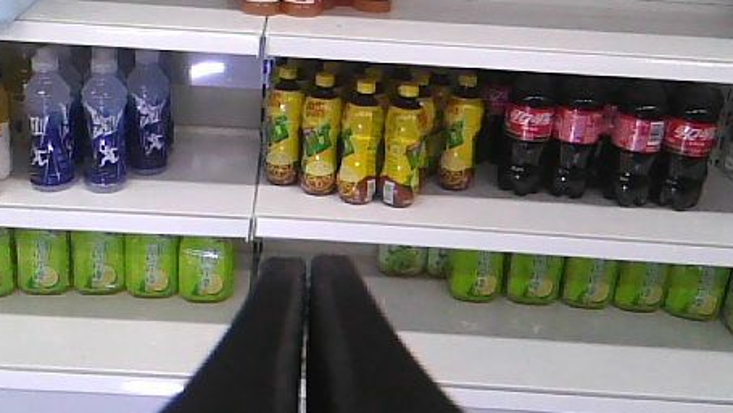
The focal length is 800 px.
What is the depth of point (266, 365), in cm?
8.6
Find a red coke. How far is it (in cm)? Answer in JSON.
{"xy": [530, 100], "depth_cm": 134.0}
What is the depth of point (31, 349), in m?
1.156
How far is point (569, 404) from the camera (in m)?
1.141
